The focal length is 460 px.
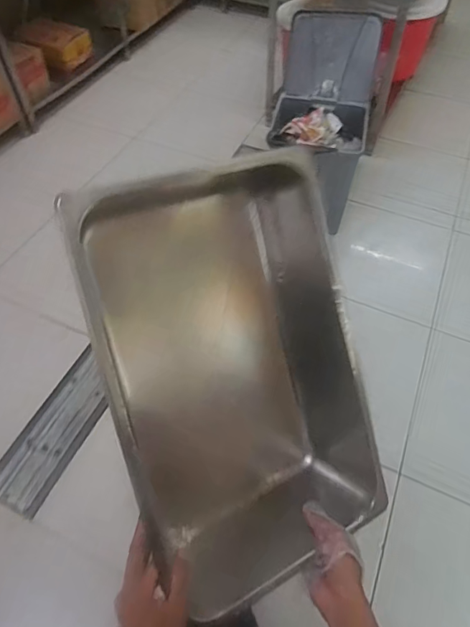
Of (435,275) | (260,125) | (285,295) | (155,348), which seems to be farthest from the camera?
(260,125)

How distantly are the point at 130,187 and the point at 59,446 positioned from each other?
1.36 m

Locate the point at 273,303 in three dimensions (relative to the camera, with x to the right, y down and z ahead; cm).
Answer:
(6.5, -2.0, 77.2)

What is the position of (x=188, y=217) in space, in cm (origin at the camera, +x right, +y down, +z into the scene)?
(-6.8, -14.4, 66.5)

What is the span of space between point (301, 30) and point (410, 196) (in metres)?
1.00

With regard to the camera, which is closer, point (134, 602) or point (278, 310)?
point (134, 602)

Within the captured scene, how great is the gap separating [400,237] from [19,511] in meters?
1.91

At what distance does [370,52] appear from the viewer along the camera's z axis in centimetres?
191.6

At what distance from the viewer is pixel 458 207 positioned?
7.386 ft

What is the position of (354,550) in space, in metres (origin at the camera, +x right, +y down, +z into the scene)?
(0.151, 0.293, 0.621)

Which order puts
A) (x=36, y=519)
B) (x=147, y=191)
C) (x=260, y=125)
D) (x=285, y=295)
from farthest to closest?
(x=260, y=125), (x=36, y=519), (x=285, y=295), (x=147, y=191)

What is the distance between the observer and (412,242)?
2195 millimetres

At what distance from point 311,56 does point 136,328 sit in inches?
71.59

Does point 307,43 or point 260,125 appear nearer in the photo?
point 307,43

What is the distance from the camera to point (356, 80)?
195.7 centimetres

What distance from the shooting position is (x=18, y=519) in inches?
58.77

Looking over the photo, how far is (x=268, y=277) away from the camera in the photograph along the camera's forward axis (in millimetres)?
738

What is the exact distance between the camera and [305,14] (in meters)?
1.89

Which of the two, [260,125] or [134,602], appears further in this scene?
[260,125]

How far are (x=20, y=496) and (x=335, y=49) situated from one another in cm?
213.4

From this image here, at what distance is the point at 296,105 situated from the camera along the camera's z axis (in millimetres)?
1978

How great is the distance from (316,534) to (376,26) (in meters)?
2.05

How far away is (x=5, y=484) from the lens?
157.8 cm
